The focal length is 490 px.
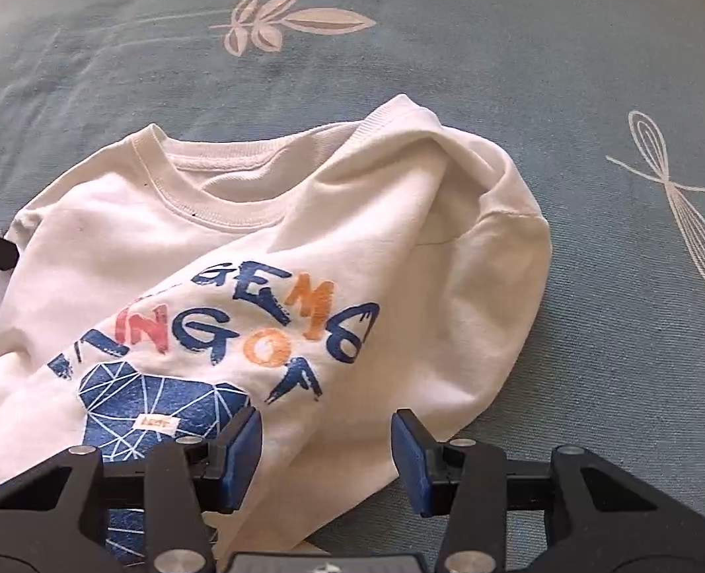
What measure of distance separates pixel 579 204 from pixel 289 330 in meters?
0.180

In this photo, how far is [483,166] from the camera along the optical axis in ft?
0.744

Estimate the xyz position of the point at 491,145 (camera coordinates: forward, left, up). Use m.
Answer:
(0.234, -0.070, 0.071)

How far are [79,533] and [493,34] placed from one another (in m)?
0.360

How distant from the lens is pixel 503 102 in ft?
0.926

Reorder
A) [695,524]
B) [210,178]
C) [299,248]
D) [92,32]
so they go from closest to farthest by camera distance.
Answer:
1. [695,524]
2. [299,248]
3. [210,178]
4. [92,32]

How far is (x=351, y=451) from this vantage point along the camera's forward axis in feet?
0.647

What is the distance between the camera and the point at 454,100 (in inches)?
11.19

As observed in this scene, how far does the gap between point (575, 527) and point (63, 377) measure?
0.574 ft

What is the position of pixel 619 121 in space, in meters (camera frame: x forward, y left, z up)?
(0.275, -0.176, 0.110)

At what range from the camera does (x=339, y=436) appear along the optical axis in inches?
7.70

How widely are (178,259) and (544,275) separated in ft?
0.595

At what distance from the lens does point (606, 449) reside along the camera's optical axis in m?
0.203

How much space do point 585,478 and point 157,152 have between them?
278mm

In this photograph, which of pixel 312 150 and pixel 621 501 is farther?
pixel 312 150

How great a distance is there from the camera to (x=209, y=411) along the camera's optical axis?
156 mm

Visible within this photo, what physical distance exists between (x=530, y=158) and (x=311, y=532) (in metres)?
0.229

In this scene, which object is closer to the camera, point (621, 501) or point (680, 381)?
point (621, 501)

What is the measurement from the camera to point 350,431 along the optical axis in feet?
0.643

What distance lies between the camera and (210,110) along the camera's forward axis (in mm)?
295

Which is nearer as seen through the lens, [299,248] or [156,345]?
[156,345]

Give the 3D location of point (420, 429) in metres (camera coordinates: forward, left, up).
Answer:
(0.116, -0.017, -0.035)

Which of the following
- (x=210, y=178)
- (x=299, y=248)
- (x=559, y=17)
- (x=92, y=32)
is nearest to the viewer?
(x=299, y=248)
